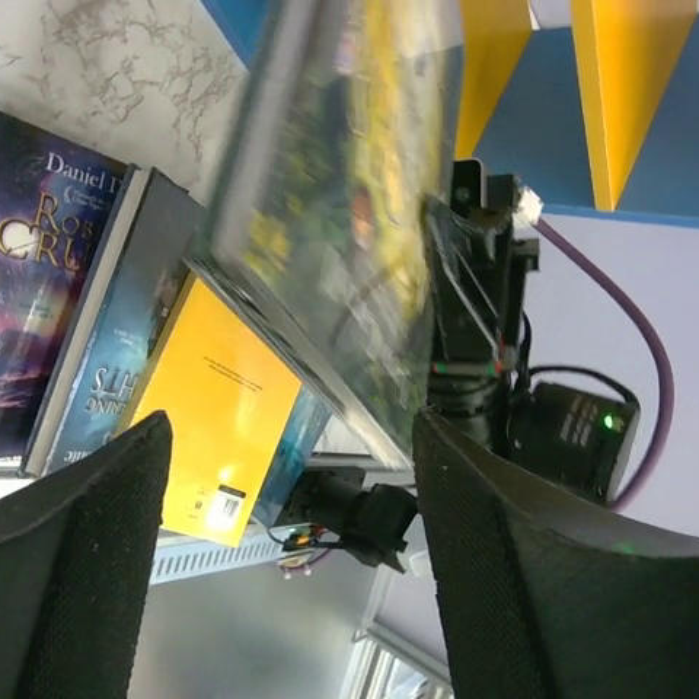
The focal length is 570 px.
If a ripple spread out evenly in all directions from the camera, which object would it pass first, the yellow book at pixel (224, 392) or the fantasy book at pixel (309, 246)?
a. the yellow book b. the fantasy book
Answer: b.
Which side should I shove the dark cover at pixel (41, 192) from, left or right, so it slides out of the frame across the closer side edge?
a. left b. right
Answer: b.
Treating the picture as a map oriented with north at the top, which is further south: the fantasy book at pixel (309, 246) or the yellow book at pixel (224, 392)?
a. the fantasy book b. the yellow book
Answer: b.
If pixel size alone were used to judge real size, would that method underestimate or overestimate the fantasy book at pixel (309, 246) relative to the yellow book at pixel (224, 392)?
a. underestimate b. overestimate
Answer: b.
